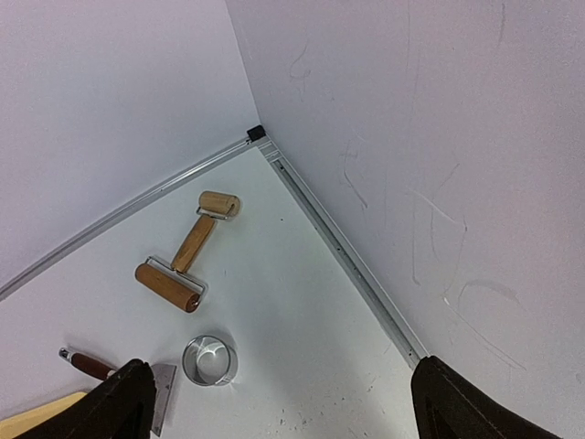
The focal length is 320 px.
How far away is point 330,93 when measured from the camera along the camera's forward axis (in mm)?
259

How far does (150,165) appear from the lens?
525 millimetres

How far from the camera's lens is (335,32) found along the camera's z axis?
0.20m

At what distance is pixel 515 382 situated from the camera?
0.586 feet

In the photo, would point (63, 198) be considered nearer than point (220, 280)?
No

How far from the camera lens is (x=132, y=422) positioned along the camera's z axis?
7.6 centimetres

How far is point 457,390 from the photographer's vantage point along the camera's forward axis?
7.1 centimetres

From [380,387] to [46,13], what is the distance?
607 millimetres

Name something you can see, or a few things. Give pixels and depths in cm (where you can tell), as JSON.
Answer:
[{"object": "wooden double-ended roller", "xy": [186, 253], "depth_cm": 41.9}, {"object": "metal ring cutter", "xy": [210, 359]}, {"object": "dark handle", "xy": [90, 365], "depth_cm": 34.7}]

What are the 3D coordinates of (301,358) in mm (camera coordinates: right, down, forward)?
(17, 158, 338)

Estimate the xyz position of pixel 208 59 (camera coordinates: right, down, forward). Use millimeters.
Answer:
(-121, -250, 440)

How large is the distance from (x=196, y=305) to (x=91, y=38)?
1.284ft

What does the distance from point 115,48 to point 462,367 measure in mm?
569

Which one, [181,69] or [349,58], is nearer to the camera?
[349,58]

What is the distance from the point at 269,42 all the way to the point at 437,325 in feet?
1.15

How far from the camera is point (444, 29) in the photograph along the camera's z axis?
0.11m

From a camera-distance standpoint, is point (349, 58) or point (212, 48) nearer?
point (349, 58)

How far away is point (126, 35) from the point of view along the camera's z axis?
0.34 metres
